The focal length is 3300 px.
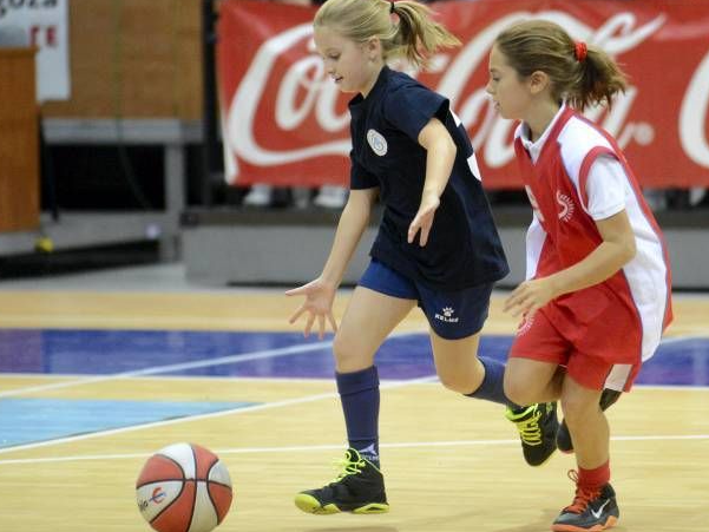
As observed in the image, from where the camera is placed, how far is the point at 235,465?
11.6 m

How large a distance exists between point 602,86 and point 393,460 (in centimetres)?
243

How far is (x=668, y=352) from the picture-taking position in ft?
55.2

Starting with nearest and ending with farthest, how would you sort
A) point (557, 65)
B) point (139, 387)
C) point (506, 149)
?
point (557, 65) < point (139, 387) < point (506, 149)

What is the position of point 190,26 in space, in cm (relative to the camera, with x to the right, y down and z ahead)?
(-130, -191, 2631)

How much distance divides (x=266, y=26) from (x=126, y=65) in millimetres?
5003

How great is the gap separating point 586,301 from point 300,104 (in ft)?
40.2

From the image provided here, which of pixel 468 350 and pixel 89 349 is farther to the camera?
pixel 89 349

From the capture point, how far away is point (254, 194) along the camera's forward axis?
22.8 meters

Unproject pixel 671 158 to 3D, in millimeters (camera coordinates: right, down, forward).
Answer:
(1992, -674, 20731)

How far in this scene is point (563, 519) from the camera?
9525mm

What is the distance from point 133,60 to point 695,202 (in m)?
6.61

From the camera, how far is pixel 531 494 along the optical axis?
1064 cm

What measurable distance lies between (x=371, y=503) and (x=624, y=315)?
1069 millimetres

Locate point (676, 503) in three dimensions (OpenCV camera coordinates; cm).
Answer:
(100, 74, 1029)

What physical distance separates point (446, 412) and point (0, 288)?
9.69m

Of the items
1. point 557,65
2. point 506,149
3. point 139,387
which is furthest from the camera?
point 506,149

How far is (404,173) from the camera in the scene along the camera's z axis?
10203mm

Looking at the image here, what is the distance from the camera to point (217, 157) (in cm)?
2302

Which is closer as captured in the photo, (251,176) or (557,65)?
(557,65)

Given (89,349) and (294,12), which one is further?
(294,12)

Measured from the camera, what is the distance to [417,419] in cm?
1339

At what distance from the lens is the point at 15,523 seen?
9862 millimetres
